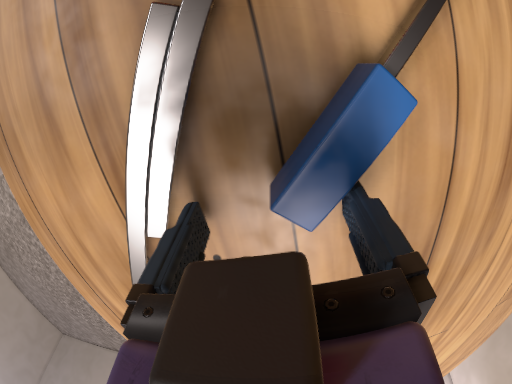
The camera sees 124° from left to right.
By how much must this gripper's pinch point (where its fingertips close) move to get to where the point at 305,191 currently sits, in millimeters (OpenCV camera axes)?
(17, -11, -30)

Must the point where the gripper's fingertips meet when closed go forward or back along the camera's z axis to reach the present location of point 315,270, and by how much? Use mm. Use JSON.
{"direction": "forward", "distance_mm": 45}

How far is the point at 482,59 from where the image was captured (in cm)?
9.9

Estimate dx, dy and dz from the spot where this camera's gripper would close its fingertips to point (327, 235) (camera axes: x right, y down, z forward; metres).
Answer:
(0.047, 0.025, 0.025)

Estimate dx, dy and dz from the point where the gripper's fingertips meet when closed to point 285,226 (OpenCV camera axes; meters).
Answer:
(0.012, 0.016, 0.022)

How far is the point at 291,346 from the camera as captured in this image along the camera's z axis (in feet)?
0.11

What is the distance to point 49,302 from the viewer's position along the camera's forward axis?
7.649 feet

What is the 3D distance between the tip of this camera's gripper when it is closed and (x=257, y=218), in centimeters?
2.4

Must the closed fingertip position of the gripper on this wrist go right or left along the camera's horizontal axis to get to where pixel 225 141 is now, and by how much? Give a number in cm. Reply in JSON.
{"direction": "left", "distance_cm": 3.0}

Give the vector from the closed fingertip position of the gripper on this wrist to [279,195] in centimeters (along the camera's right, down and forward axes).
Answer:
(0.3, -0.8, -2.6)

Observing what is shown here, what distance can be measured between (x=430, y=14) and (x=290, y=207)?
151 mm

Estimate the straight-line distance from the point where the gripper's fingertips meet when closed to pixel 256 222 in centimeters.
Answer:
2.7

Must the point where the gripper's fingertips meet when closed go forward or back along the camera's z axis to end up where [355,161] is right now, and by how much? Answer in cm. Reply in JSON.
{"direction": "back", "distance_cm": 4.1}

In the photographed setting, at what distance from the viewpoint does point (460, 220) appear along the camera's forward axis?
170 millimetres

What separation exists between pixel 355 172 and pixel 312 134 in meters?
0.03

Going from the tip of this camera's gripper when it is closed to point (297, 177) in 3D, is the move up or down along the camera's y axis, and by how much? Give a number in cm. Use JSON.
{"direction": "up", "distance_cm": 1.8}

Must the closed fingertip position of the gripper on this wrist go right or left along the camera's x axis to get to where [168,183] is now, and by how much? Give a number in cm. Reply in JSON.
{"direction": "left", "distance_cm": 7.1}

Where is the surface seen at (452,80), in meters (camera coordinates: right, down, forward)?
(0.139, -0.079, 0.113)

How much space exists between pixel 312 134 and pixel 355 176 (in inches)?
1.35

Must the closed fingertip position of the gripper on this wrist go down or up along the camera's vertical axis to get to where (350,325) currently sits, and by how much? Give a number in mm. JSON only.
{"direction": "down", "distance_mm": 26}
